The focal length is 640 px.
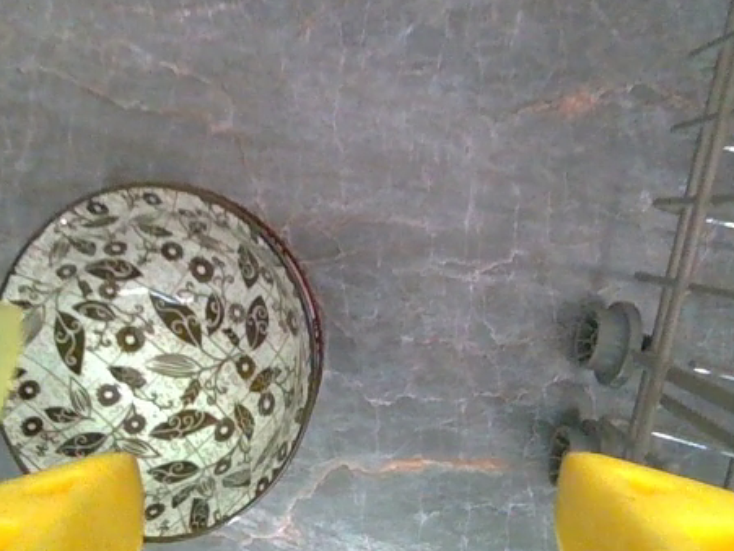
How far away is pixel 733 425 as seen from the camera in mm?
292

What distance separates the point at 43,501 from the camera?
75 millimetres

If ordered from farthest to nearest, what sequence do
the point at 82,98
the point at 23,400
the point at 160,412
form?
the point at 82,98, the point at 160,412, the point at 23,400

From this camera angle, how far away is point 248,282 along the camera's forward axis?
0.244 metres

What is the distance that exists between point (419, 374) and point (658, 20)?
0.626 ft

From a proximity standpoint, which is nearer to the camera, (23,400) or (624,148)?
(23,400)

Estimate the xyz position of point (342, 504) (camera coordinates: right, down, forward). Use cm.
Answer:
(-1.1, 10.4, 29.3)

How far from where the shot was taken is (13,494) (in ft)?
0.251

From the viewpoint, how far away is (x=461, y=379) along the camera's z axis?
0.952 feet

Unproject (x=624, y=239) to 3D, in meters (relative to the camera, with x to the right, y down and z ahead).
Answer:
(0.115, -0.016, 0.287)

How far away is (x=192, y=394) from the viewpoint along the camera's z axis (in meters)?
0.254

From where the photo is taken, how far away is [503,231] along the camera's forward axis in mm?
286

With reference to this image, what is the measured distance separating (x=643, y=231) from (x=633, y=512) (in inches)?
9.33

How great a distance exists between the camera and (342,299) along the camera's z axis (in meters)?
0.287

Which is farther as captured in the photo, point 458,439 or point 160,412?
point 458,439

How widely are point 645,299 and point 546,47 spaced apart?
12.1 cm

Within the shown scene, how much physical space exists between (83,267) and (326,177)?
0.354ft

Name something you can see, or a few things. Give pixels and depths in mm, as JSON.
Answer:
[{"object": "brown-white leaf-patterned bowl", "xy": [155, 348], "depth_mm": 256}]
